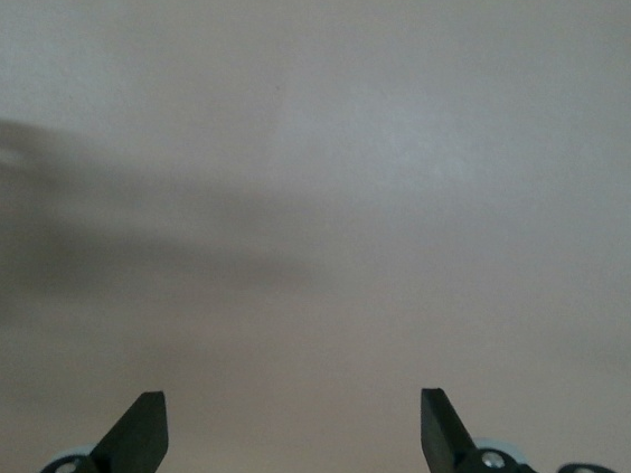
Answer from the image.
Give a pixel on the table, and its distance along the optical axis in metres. x=294, y=408, 0.575 m
